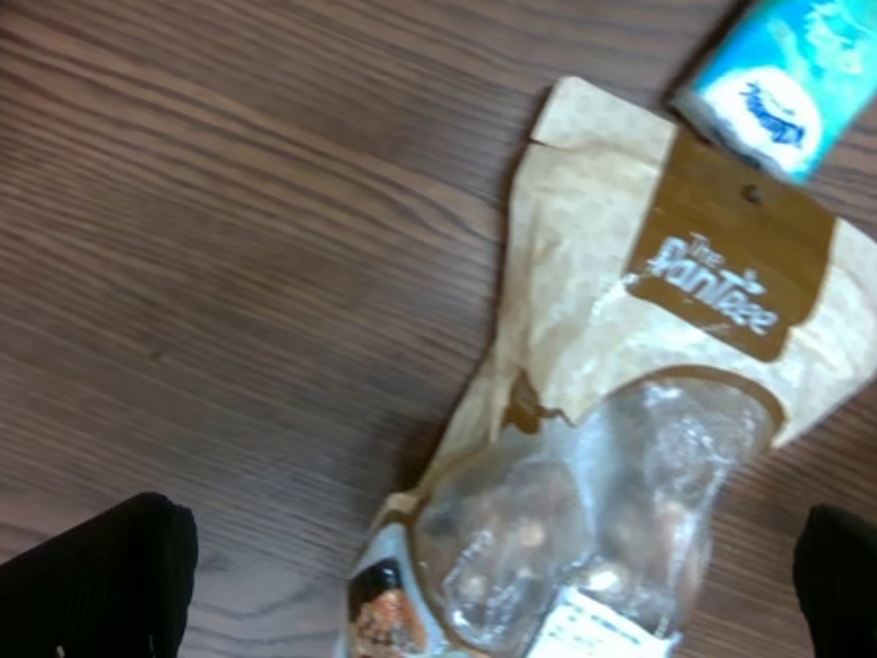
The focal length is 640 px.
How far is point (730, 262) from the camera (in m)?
0.206
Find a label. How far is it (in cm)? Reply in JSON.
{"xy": [732, 246], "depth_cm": 20.7}
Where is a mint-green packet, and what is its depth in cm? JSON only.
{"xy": [832, 28], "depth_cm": 21.0}
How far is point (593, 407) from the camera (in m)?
0.213
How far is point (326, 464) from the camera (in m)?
0.242
